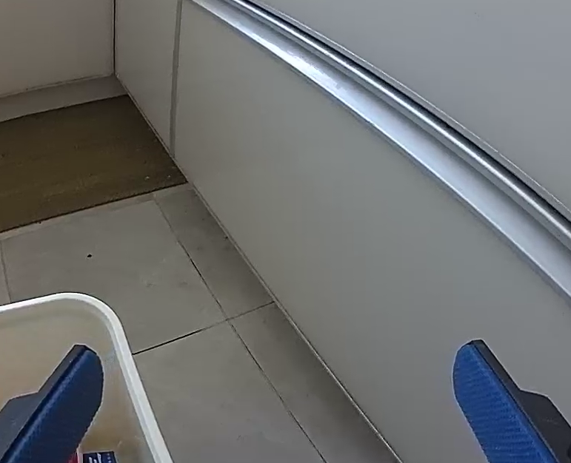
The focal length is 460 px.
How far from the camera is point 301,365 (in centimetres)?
60.4

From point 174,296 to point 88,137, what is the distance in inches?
18.59

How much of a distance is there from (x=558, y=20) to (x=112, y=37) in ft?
3.15

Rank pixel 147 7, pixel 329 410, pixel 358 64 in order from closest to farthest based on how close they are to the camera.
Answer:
pixel 358 64
pixel 329 410
pixel 147 7

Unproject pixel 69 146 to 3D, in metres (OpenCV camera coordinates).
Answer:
(-0.457, -0.181, 0.883)

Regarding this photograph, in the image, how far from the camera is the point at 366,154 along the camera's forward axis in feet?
1.19

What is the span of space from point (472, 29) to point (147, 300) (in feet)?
1.83

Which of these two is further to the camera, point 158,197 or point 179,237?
point 158,197

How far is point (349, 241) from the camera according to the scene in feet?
1.35

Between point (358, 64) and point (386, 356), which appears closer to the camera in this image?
point (358, 64)

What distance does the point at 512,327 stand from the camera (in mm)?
279

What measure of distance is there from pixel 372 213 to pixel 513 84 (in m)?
0.17

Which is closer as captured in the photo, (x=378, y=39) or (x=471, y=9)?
(x=471, y=9)

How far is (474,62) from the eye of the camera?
0.26m

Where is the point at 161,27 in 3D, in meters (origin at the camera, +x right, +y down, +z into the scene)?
(-0.200, -0.329, 0.666)

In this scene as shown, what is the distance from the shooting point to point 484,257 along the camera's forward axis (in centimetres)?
28.7

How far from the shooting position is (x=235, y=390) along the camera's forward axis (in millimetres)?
563

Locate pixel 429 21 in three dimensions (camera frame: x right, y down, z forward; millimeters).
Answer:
(97, -140, 273)

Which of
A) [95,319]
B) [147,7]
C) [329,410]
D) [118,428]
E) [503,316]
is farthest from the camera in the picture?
[147,7]

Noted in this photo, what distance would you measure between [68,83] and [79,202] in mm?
359

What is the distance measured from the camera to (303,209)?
465 millimetres

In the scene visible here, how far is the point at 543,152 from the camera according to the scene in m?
0.23

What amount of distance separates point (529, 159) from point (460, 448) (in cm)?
25.5
